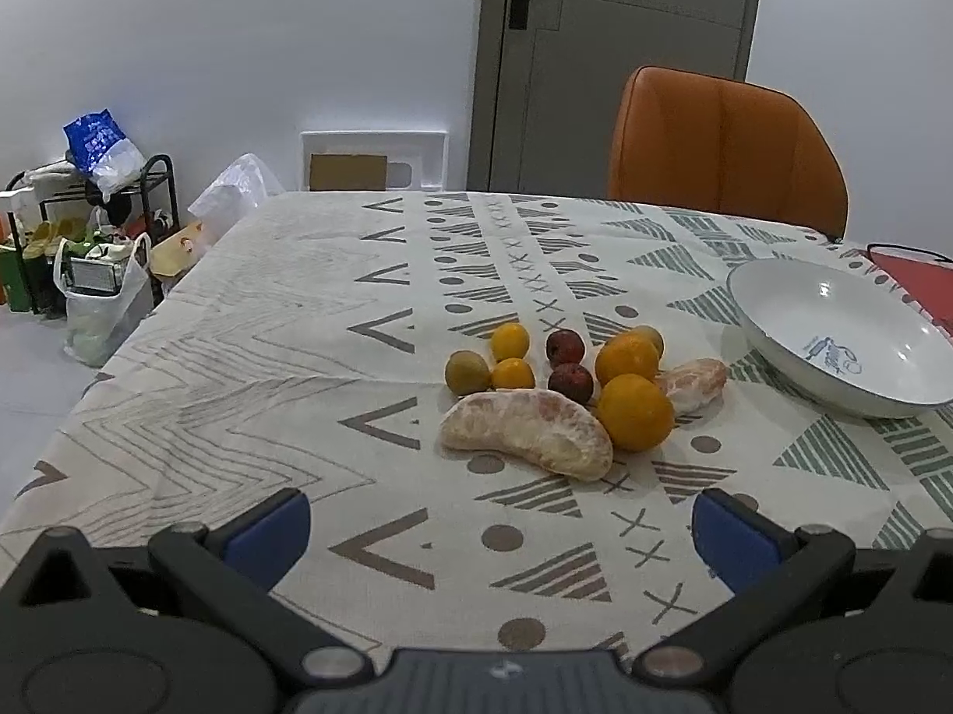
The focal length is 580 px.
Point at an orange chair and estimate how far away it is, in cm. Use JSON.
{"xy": [725, 152], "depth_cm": 89.9}
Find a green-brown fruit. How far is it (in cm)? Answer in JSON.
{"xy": [467, 372], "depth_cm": 32.0}
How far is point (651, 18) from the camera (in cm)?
155.3
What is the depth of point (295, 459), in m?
0.268
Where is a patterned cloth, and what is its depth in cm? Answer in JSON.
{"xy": [277, 335], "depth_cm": 35.4}
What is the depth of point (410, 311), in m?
0.387
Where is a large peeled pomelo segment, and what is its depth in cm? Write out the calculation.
Location: (530, 432)
Endpoints: (451, 408), (612, 446)
Apparent size = √((612 − 451)² + (446 − 408)²) = 165 px
True size ≈ 8.4 cm
Distance from the camera = focal length × true size / apparent size = 580 × 8.4 / 165 = 29.5 cm
